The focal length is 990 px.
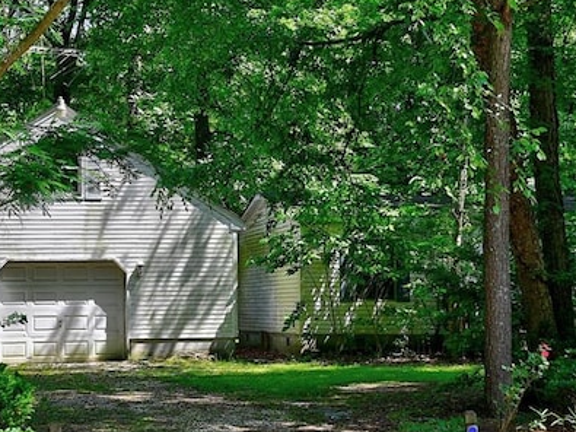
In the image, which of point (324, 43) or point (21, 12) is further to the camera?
point (21, 12)

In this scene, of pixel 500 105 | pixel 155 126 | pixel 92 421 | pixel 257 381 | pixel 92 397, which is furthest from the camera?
pixel 155 126

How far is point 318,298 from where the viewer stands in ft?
68.8

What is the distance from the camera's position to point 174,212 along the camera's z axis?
2080 centimetres

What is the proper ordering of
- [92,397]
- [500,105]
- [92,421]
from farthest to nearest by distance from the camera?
[92,397] > [92,421] > [500,105]

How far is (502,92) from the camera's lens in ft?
32.7

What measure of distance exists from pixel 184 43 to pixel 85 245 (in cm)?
922

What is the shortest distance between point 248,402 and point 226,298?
25.6 feet

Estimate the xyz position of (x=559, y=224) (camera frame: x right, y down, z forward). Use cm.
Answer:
(308, 9, 1134)

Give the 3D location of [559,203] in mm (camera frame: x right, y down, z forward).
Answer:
(3069, -140, 11320)

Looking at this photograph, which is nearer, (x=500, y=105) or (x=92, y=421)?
(x=500, y=105)

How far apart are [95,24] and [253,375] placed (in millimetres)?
6809

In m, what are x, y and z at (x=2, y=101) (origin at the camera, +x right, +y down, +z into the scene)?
(-6.21, -2.49, 21.37)

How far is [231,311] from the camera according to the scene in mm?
21109

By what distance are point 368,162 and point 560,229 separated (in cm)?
687

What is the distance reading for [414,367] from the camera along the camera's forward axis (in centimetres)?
1836

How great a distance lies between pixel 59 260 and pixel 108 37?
8239 millimetres

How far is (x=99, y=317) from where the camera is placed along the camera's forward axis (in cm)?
2048

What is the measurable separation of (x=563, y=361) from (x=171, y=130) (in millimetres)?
14175

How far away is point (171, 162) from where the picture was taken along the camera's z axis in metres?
13.0

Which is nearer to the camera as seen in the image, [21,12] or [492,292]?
[492,292]

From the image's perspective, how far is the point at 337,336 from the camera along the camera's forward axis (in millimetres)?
20797

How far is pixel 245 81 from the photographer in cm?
1417
